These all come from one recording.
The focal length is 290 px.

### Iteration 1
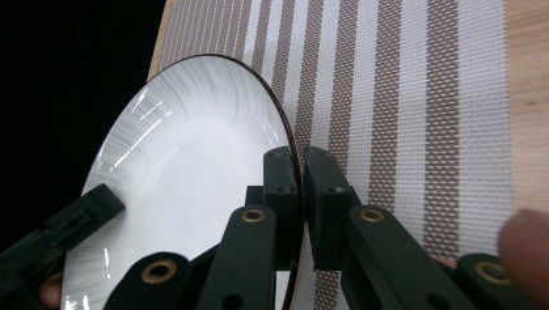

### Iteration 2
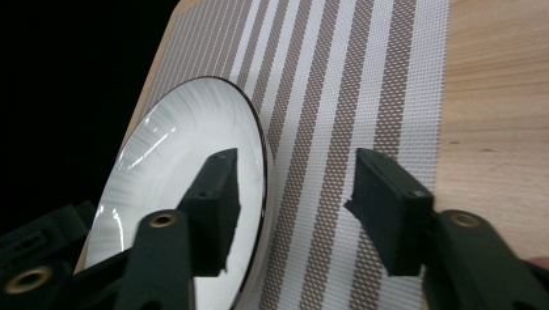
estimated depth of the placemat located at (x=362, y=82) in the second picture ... 5.7 inches
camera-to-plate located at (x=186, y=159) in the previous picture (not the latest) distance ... 7.1 inches
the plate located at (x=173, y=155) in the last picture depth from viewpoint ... 8.9 inches
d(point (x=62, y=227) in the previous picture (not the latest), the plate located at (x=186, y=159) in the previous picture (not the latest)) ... 3.4 inches
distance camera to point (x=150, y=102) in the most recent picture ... 12.4 inches
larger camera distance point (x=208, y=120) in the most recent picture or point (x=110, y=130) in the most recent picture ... Point (x=110, y=130) in the most recent picture
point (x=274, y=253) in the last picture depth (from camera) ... 5.7 inches
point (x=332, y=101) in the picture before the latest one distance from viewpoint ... 5.9 inches
